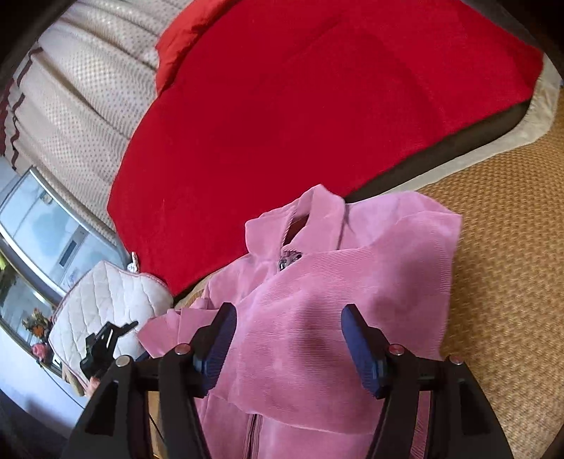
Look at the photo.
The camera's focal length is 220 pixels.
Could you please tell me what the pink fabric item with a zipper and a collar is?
It is a pink zip-up garment, such as a jacket.
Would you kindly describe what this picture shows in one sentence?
A wrist-mounted or hand-held camera view shows black gripper fingers in front of a pink zippered garment, with a large red cloth and a tan woven-looking surface behind it.
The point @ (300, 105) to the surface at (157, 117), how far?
427 millimetres
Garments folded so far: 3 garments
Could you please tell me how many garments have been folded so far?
3 garments
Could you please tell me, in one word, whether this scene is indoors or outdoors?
Indoors
